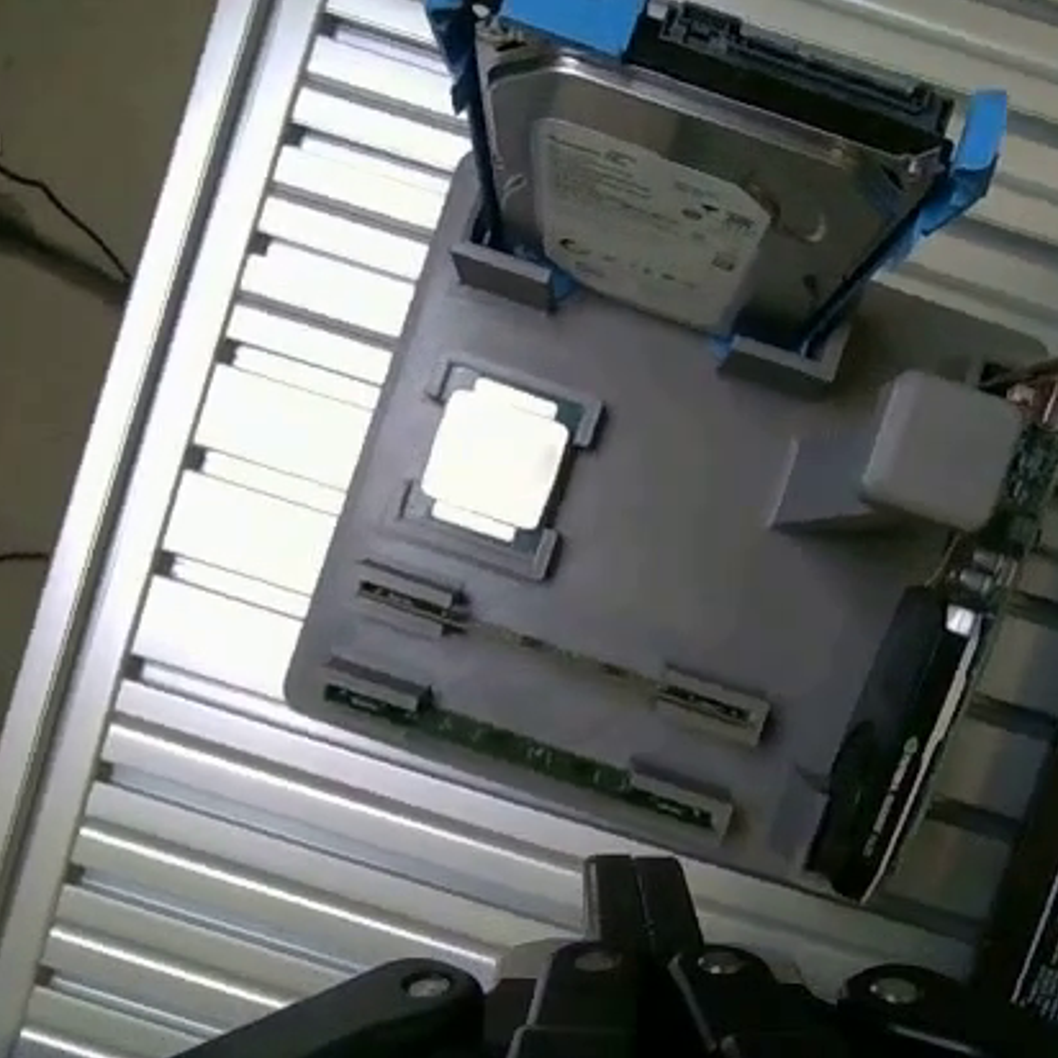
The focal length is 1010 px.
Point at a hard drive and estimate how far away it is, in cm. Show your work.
Pixel: (722, 178)
Edges: (481, 91), (898, 237)
Size in pixels = √((898 - 481)² + (237 - 91)²) = 442 px
Real size ≈ 10.0 cm
Distance = focal length · real size / size in pixels = 1010 · 10.0 / 442 = 22.9 cm
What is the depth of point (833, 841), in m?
0.301
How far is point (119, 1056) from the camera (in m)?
0.371
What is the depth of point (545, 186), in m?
0.266
